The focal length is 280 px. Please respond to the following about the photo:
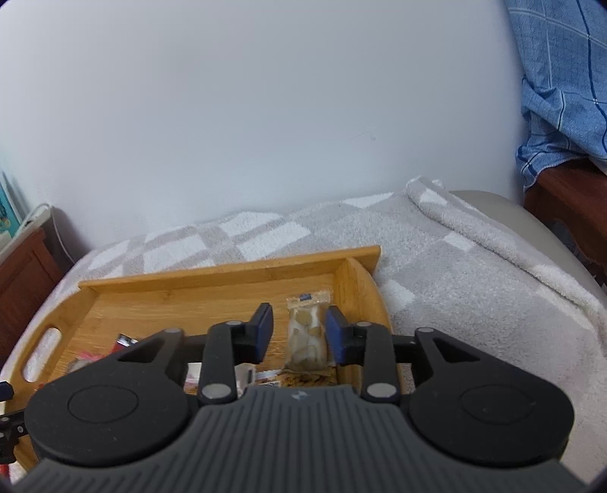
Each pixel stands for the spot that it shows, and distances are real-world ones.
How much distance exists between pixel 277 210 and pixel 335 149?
137 mm

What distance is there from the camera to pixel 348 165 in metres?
0.418

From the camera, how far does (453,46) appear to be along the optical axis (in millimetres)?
291

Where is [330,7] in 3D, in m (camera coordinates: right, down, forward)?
(0.040, -0.314, 0.283)

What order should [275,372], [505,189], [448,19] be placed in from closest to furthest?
[275,372], [448,19], [505,189]

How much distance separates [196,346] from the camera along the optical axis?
86mm

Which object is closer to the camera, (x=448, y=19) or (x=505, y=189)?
(x=448, y=19)

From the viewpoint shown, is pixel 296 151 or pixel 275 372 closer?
pixel 275 372

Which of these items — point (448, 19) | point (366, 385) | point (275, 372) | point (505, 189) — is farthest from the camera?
point (505, 189)

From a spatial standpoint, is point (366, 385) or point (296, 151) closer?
point (366, 385)

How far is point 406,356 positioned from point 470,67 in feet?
1.397

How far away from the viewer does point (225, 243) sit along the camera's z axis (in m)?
0.368

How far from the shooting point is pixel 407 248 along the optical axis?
0.271m

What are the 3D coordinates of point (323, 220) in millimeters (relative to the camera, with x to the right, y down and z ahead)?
(31, -29, 371)

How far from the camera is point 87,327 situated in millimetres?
246

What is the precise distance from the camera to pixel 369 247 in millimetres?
235

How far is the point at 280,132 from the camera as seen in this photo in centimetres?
39.5

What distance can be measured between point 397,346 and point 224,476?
0.233ft

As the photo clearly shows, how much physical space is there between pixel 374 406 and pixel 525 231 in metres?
0.333

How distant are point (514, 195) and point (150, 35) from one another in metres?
0.674

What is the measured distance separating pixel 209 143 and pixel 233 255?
193 millimetres

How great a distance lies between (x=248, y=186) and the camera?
1.465ft

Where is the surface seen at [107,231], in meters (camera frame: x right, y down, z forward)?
(-0.417, -0.024, 0.515)
